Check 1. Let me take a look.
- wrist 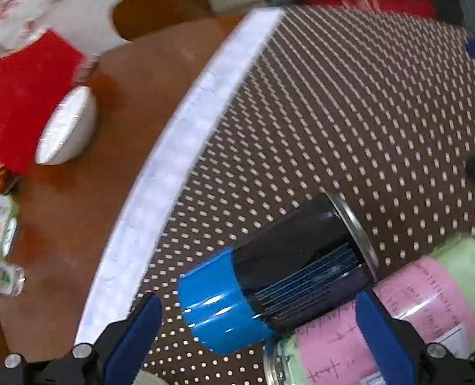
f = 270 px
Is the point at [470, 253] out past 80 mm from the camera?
yes

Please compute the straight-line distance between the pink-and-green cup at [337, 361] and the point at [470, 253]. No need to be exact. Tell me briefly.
Roughly 86 mm in a straight line.

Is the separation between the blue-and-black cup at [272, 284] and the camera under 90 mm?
no

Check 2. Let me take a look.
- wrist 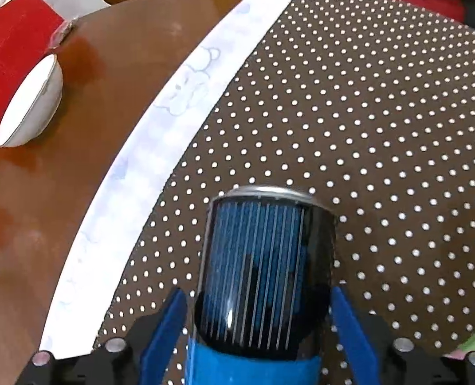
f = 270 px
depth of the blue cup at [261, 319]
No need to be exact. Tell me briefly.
Around 97 mm.

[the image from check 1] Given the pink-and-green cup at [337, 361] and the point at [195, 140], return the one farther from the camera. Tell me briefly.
Probably the point at [195, 140].

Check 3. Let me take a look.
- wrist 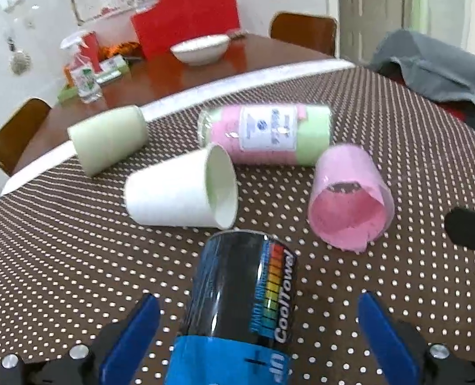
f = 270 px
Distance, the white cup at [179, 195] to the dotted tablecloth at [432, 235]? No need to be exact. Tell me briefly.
They're about 226 mm apart.

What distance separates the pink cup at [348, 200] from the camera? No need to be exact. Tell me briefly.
Approximately 236 mm.

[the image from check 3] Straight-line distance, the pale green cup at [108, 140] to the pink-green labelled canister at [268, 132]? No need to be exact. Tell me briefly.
That's roughly 215 mm.

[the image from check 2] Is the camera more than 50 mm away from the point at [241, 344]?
yes

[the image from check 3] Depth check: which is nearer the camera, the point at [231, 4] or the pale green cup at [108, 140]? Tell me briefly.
It's the pale green cup at [108, 140].

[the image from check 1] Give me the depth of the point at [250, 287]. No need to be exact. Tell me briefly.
143 mm or so.

